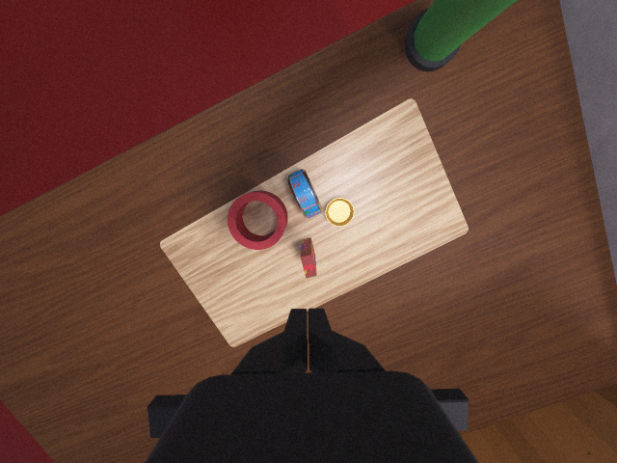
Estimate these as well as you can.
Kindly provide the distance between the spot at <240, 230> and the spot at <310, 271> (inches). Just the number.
6
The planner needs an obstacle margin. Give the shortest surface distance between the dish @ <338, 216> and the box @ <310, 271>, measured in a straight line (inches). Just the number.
2
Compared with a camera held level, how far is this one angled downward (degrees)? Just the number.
77
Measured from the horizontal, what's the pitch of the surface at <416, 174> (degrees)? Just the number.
0
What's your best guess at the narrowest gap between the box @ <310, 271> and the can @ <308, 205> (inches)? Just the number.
2
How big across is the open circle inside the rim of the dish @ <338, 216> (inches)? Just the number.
2
